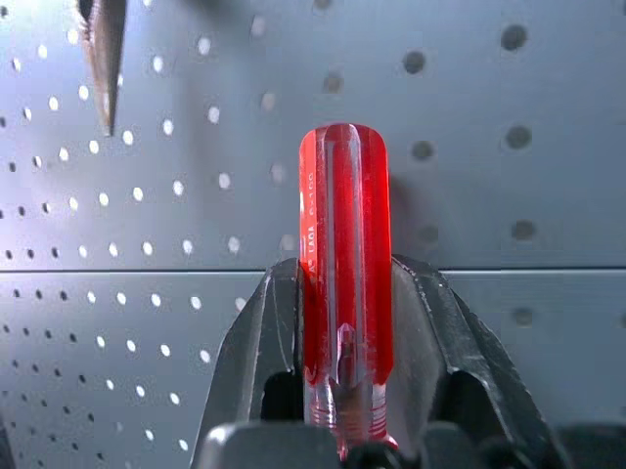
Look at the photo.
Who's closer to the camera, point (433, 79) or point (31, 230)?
point (433, 79)
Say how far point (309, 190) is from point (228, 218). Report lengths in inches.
around 2.7 in
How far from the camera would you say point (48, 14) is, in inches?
around 6.8 in
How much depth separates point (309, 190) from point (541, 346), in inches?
around 0.9 in
